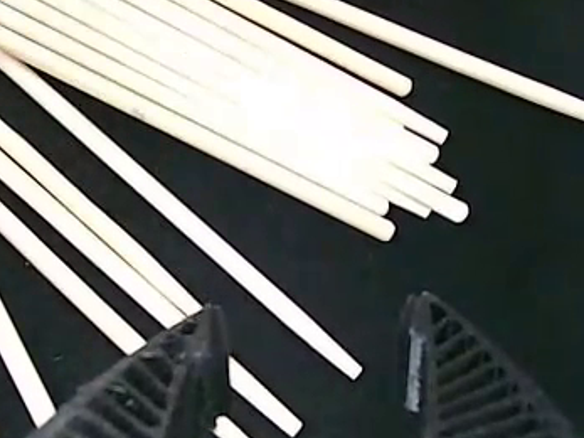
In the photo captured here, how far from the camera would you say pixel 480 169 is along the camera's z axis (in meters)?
0.22

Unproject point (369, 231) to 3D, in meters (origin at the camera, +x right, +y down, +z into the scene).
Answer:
(0.021, 0.003, 0.207)

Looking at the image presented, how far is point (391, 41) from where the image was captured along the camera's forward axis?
221mm

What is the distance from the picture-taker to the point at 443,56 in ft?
0.73

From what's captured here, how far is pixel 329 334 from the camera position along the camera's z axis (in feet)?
0.66

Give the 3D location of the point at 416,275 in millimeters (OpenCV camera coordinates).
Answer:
(34, 15, 207)

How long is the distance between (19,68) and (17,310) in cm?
6.4

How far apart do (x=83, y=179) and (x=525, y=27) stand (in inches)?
5.35

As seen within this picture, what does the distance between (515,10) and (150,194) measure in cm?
12.2

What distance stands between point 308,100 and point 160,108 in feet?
0.13

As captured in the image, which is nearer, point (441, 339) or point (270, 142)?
point (441, 339)

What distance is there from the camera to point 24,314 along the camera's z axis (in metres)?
0.19

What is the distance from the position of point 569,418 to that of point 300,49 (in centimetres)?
12.4

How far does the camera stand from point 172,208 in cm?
20.0

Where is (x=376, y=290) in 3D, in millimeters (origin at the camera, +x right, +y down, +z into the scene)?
(23, 19, 205)

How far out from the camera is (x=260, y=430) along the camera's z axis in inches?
7.59

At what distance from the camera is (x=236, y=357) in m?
0.20

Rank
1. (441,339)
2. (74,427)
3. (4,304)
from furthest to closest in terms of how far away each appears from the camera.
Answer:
1. (4,304)
2. (441,339)
3. (74,427)

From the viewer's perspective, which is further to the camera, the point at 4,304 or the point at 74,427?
the point at 4,304

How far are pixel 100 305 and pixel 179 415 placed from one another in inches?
3.46

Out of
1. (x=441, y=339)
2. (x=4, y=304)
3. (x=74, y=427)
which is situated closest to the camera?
(x=74, y=427)

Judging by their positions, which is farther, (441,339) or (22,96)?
(22,96)

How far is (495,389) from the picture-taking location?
109mm
